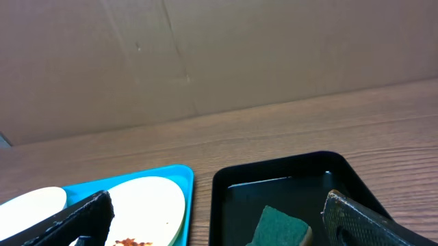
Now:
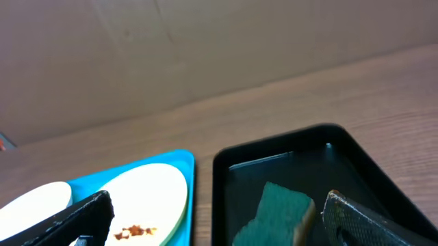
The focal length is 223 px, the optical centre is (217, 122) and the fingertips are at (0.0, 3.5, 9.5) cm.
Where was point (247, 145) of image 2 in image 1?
[248, 166]
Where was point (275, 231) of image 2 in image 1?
out of view
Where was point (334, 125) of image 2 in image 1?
[334, 154]
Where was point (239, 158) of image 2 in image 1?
[239, 179]
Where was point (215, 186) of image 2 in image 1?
[214, 205]
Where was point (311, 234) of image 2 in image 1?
out of view
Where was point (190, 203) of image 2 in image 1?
[187, 220]
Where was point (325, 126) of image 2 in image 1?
[325, 153]
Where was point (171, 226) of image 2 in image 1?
[167, 242]
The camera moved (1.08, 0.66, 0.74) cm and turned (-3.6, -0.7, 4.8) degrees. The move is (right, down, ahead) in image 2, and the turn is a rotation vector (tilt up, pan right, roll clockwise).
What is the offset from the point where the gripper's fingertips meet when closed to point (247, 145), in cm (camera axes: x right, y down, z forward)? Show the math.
Same point in image 1: (248, 166)
Lens distortion: small
With the camera's turn undone = (248, 166) rotated by (3.6, 0.7, -4.8) degrees = (253, 149)
Parallax in x = 253 - 247 = 6 px, too small to triangulate
Depth ≈ 33.4 cm
Right of the camera = (x - centre x) · depth / focal length = (247 - 217) · 33.4 / 223 = 4.5 cm
Down from the camera = (y - centre y) · depth / focal length = (145 - 122) · 33.4 / 223 = 3.4 cm
Offset = (right, down, depth) - fingertips = (4.5, 3.4, 33.4) - (0.0, 3.5, 9.5) = (4.5, -0.1, 23.9) cm
Would closing now pinch that exact spot? no
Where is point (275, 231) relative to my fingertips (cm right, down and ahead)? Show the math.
Same point in image 1: out of view, so can't triangulate
Depth ≈ 22.1 cm
Right of the camera ≈ 5.8 cm
Down from the camera ≈ 11.0 cm
Offset = (right, down, depth) - fingertips = (5.8, 11.0, 22.1) - (0.0, 3.5, 9.5) = (5.8, 7.5, 12.6) cm
Would closing now pinch that exact spot? no
